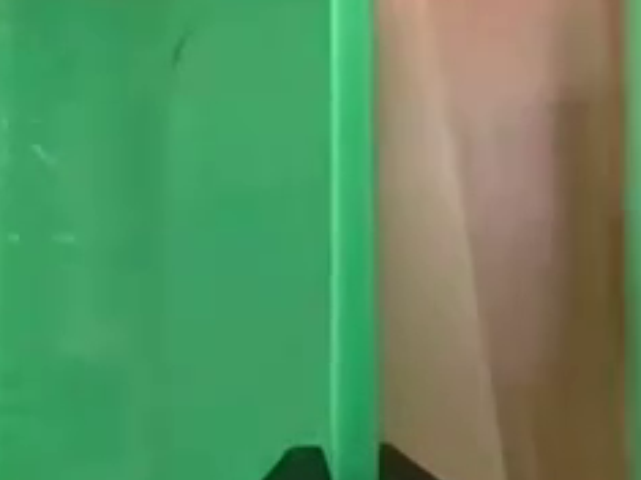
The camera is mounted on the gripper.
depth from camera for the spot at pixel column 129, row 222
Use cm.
About 17.3 cm from the camera.
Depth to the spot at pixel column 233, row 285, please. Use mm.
Close to 167 mm.
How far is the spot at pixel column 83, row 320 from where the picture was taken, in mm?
171 mm, roughly.
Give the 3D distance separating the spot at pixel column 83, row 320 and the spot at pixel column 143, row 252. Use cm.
Roughly 1.8 cm.
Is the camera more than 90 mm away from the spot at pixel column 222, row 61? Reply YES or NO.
YES
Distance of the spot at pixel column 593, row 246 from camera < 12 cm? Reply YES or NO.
NO
